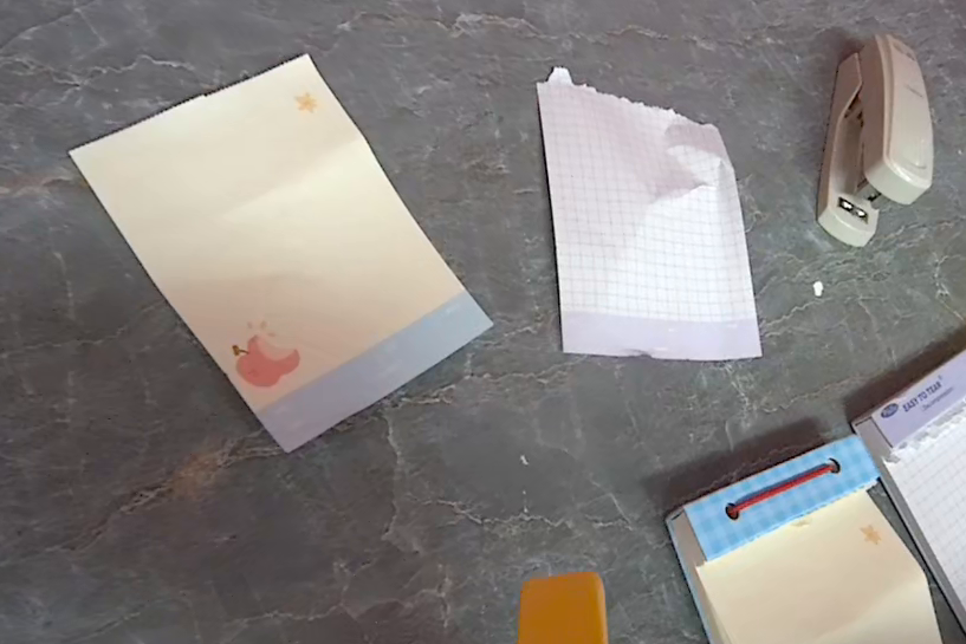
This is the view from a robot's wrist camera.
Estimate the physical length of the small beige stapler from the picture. 99 mm
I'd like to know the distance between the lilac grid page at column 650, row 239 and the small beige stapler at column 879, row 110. 131 mm
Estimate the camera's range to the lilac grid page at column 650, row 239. 338 mm
